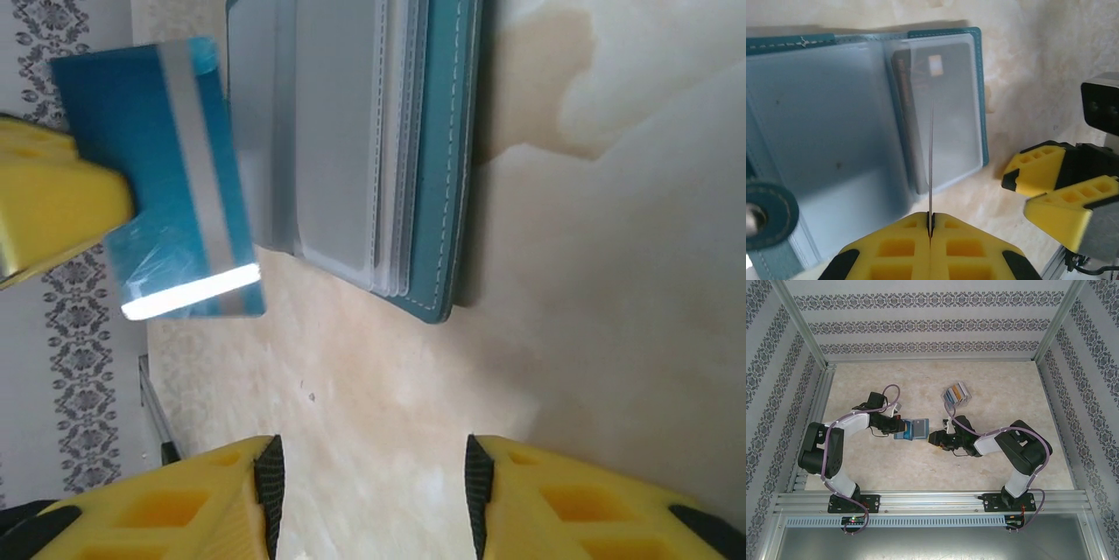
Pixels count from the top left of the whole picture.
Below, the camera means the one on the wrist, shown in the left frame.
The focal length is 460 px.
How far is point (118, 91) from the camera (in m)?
0.135
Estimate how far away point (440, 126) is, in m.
0.094
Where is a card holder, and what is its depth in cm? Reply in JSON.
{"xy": [437, 153], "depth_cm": 9.6}
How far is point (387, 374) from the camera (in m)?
0.134
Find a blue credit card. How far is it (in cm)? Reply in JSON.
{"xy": [176, 175], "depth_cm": 14.2}
